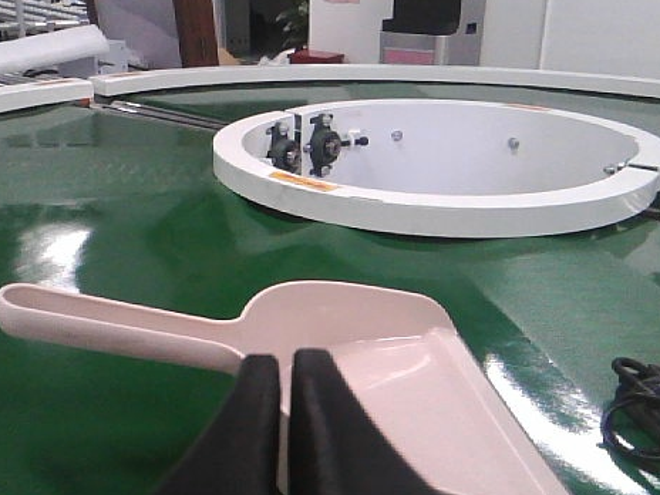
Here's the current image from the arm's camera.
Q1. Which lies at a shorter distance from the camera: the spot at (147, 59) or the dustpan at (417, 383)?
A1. dustpan at (417, 383)

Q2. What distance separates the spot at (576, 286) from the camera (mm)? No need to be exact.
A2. 608

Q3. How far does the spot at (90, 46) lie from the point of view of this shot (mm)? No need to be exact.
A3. 1787

